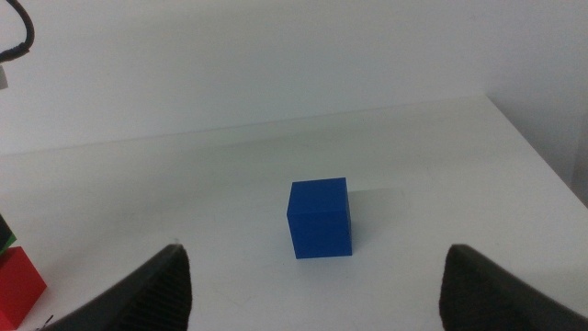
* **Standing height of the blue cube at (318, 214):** 2.3in
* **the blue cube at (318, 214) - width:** 1.9in
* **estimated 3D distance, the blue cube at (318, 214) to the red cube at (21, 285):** 10.3in
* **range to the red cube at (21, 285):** 14.1in
